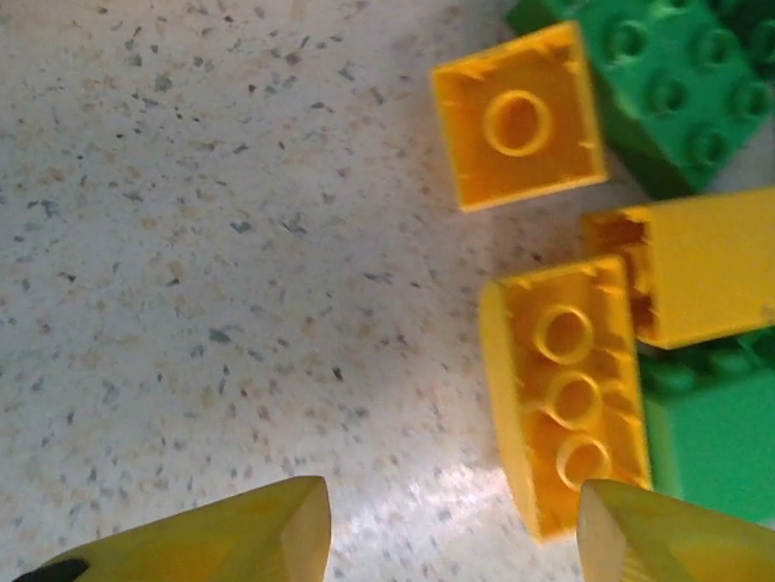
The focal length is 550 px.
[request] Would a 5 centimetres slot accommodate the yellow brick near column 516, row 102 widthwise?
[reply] Yep
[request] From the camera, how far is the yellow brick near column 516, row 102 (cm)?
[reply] Somewhere near 11.7 centimetres.
